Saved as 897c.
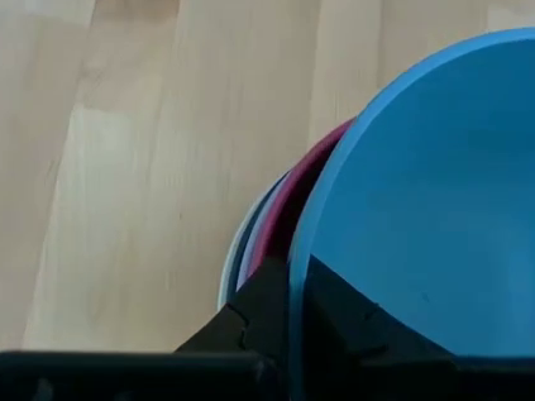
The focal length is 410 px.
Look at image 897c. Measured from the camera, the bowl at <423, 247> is 5.7 inches away.
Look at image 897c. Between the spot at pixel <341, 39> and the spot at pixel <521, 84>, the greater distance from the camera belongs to the spot at pixel <341, 39>.
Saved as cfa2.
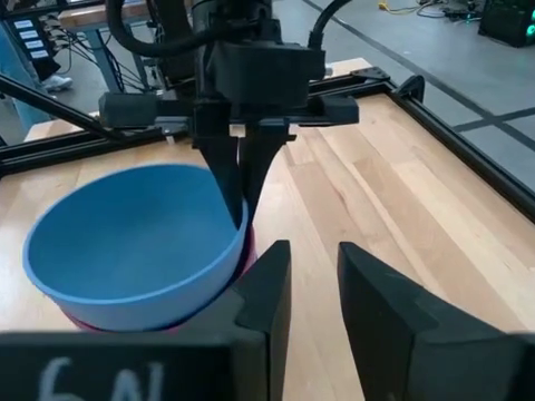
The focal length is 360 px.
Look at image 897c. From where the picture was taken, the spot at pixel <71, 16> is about 9.1 inches away.
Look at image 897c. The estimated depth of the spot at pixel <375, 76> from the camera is 11.5 inches.
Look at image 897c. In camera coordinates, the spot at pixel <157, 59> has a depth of 9.6 inches.
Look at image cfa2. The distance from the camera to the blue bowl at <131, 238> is 12.7 inches.
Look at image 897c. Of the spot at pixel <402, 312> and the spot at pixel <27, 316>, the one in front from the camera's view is the spot at pixel <402, 312>.
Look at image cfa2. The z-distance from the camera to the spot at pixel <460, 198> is 18.0 inches.
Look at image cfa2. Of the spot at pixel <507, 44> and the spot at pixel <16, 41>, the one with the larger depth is the spot at pixel <507, 44>.
